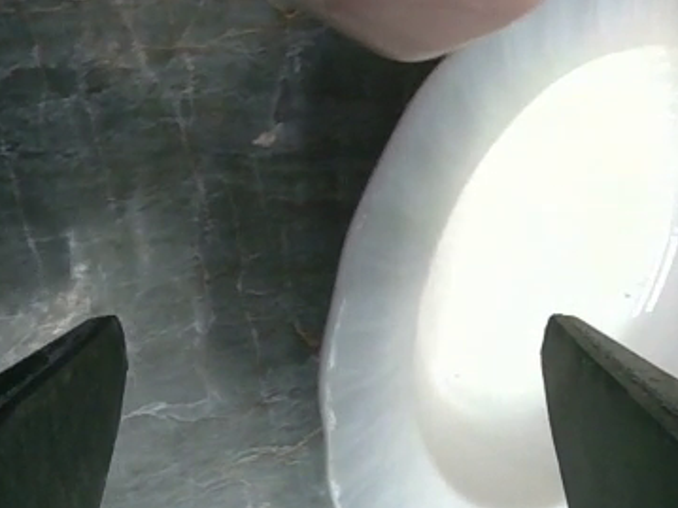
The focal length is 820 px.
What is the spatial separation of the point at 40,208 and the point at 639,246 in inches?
6.69

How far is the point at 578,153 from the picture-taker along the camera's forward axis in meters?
0.21

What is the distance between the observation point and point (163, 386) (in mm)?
182

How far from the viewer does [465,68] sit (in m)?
0.15

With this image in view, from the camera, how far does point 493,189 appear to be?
201mm

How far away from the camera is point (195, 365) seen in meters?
0.18

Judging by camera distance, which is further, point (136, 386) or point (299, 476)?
point (299, 476)

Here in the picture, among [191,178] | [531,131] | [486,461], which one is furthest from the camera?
[486,461]

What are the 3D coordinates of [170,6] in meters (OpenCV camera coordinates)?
(-0.032, -0.047, 0.153)

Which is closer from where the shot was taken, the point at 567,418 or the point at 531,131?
the point at 567,418

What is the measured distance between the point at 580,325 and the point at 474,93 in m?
0.05

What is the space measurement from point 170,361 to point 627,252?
5.45 inches

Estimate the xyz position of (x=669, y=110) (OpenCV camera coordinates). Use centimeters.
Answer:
(8.8, -3.8, 21.4)

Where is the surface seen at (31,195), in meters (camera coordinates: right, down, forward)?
(-0.057, -0.011, 0.151)

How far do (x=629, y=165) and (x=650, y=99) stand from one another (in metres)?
0.02

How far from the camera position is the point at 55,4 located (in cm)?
14.2

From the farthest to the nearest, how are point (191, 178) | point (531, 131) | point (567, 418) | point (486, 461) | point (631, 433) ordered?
point (486, 461) → point (531, 131) → point (191, 178) → point (567, 418) → point (631, 433)

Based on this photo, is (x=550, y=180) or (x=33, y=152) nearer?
(x=33, y=152)

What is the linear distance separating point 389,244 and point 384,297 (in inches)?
0.44

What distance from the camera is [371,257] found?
0.15 metres

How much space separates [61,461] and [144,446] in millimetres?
69

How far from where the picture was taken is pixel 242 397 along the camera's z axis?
194 millimetres

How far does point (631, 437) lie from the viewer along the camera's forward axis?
0.10 metres
